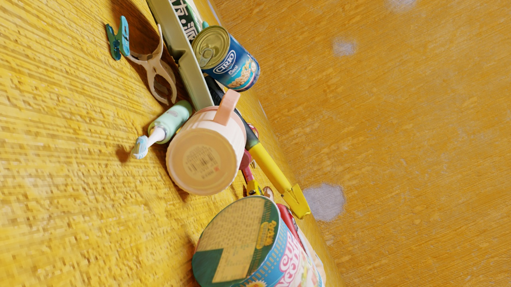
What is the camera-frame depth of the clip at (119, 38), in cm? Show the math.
Edges: (120, 16), (128, 55)
True size parallel to the image plane: about 4.4 cm
Size in pixels = sqrt((128 - 120)^2 + (55 - 16)^2) = 40 px
Focal length: about 370 px
Distance from the camera = focal length * true size / size in pixels = 370 * 4.4 / 40 = 40.7 cm
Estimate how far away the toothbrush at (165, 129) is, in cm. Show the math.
Edges: (134, 157), (189, 102)
True size parallel to the image plane: about 8.8 cm
Size in pixels = sqrt((189 - 134)^2 + (157 - 102)^2) = 78 px
Distance from the camera = focal length * true size / size in pixels = 370 * 8.8 / 78 = 41.7 cm
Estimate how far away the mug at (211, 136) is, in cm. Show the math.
Edges: (227, 90), (227, 187)
True size parallel to the image plane: about 11.4 cm
Size in pixels = 187 - 90 = 97 px
Distance from the camera = focal length * true size / size in pixels = 370 * 11.4 / 97 = 43.5 cm
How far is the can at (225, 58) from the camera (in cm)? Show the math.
Edges: (198, 33), (251, 87)
True size parallel to the image plane: about 12.9 cm
Size in pixels = sqrt((251 - 198)^2 + (87 - 33)^2) = 76 px
Distance from the camera = focal length * true size / size in pixels = 370 * 12.9 / 76 = 62.8 cm
